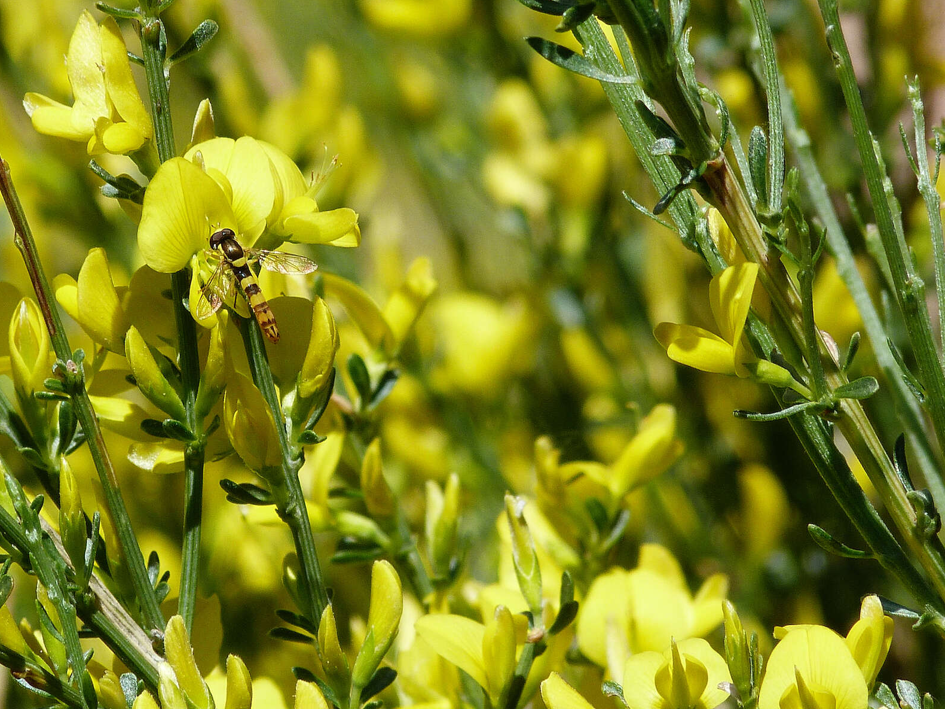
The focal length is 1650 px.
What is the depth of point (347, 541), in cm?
15.7
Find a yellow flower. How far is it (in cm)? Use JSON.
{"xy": [233, 203], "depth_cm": 13.2}
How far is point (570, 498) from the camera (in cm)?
16.5
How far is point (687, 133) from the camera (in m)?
0.125
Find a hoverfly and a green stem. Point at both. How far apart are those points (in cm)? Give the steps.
Hoverfly: at (244, 278), depth ~ 12.8 cm
Green stem: at (184, 329), depth ~ 12.9 cm
Gap in the image plane ~ 0.6 cm
Depth gap = 12.9 - 12.8 = 0.1 cm
Total distance = sqrt(gap in the image plane**2 + depth gap**2) = sqrt(0.6**2 + 0.1**2) = 0.6 cm
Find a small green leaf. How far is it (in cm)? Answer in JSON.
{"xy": [574, 61], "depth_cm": 12.5}
